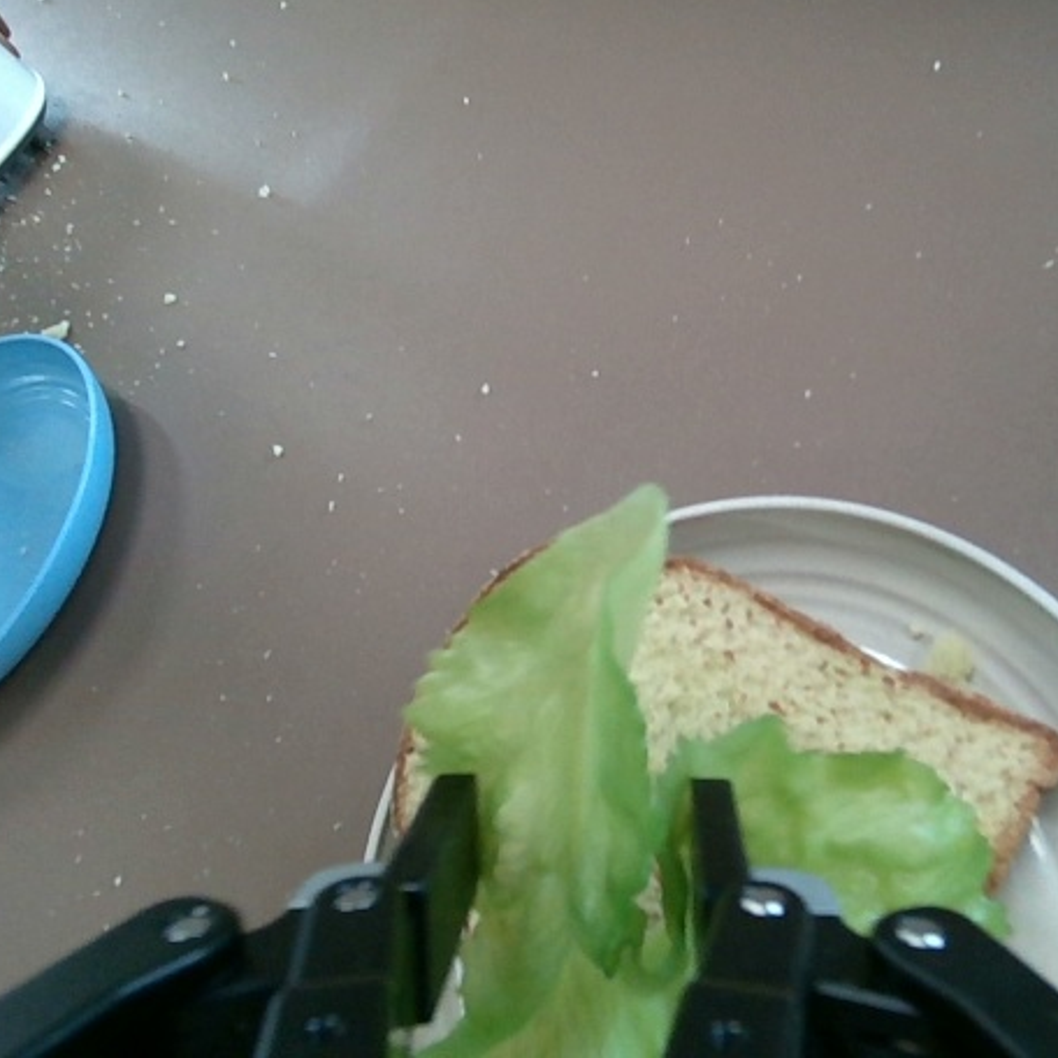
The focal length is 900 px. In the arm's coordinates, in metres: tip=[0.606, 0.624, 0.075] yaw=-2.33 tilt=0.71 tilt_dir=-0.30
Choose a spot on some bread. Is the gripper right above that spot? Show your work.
Bread: pixel (848, 713)
Going straight down, the gripper lands at: (585, 832)
Offset right in the image ≈ 0.043 m
Offset up in the image ≈ 0.030 m
Image right, in the arm's axes = (cos(yaw), sin(yaw)) = (cos(-2.33), sin(-2.33)) = (-0.688, -0.725)
Image up, in the arm's axes = (-sin(yaw), cos(yaw)) = (0.725, -0.688)
Move = offset right × image right + offset up × image up = 0.043 × (-0.688, -0.725) + 0.030 × (0.725, -0.688) = (-0.008, -0.052) m
Target = tip + move = (0.606, 0.624) + (-0.008, -0.052) = (0.598, 0.572) m
Length of the move = √((-0.008)² + (-0.052)²) = 0.053 m
Lined up (within 0.02 m)? 0.053 ≥ 0.02, so no
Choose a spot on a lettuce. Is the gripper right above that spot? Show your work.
Lettuce: pixel (555, 713)
Going straight down, the gripper lands at: (585, 832)
Offset right in the image ≈ 0.005 m, after correcting for the viewing angle (in raw pixels, the point is left of the landing spot)
Offset up in the image ≈ 0.015 m
Image right, in the arm's axes = (cos(yaw), sin(yaw)) = (cos(-2.33), sin(-2.33)) = (-0.688, -0.725)
Image up, in the arm's axes = (-sin(yaw), cos(yaw)) = (0.725, -0.688)
Move = offset right × image right + offset up × image up = 0.005 × (-0.688, -0.725) + 0.015 × (0.725, -0.688) = (0.007, -0.014) m
Target = tip + move = (0.606, 0.624) + (0.007, -0.014) = (0.613, 0.610) m
Length of the move = √(0.007² + (-0.014)²) = 0.016 m
Lined up (within 0.02 m)? 0.016 < 0.02, so yes
